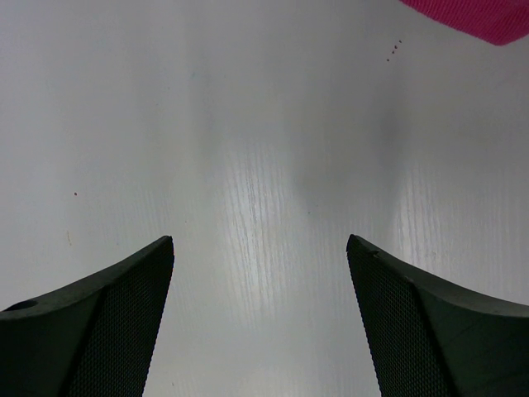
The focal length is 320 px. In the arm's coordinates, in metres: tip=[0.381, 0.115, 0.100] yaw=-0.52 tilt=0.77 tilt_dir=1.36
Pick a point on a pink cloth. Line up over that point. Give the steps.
Pink cloth: at (497, 21)
Going straight down, the gripper lands at: (295, 211)
Gap right in the image ≈ 0.089 m
Gap up in the image ≈ 0.089 m
Image right, in the arm's axes = (cos(yaw), sin(yaw)) = (cos(-0.52), sin(-0.52)) = (0.868, -0.497)
Image up, in the arm's axes = (-sin(yaw), cos(yaw)) = (0.497, 0.868)
Move = gap right × image right + gap up × image up = 0.089 × (0.868, -0.497) + 0.089 × (0.497, 0.868) = (0.121, 0.033) m
New position = tip + move = (0.381, 0.115) + (0.121, 0.033) = (0.502, 0.148) m
Distance to move = √(0.121² + 0.033²) = 0.125 m
Lined up before the move (within 0.02 m)? 0.125 ≥ 0.02, so no
